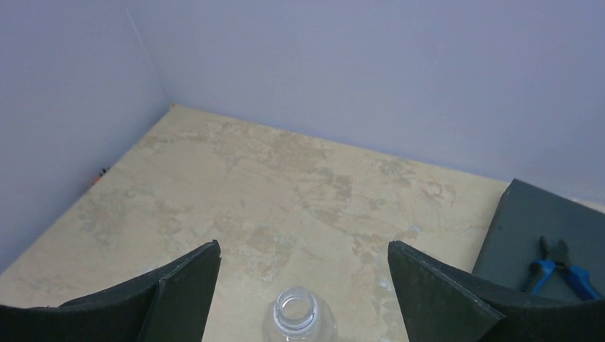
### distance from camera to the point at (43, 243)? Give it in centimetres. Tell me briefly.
Close to 49.7 centimeters.

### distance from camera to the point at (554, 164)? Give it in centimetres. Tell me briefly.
Close to 46.2 centimeters.

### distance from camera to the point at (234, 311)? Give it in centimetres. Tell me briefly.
Close to 41.1 centimeters.

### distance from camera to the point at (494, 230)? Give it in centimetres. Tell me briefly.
Close to 41.4 centimeters.

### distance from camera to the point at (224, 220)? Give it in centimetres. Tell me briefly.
Close to 50.3 centimeters.

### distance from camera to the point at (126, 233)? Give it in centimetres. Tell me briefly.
Close to 49.9 centimeters.

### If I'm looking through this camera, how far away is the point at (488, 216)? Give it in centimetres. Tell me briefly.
Roughly 47.4 centimeters from the viewpoint.

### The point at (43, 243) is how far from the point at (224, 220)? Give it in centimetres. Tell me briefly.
~28.7 centimeters

